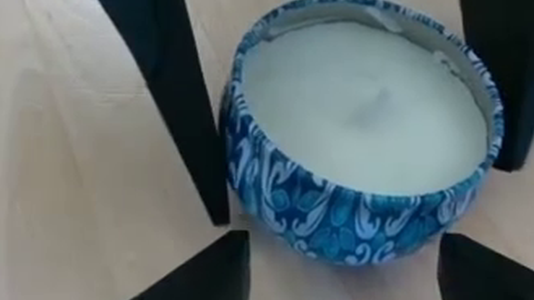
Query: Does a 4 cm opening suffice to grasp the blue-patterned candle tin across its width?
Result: No.
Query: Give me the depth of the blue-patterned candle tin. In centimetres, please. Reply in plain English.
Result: 10.0 cm.
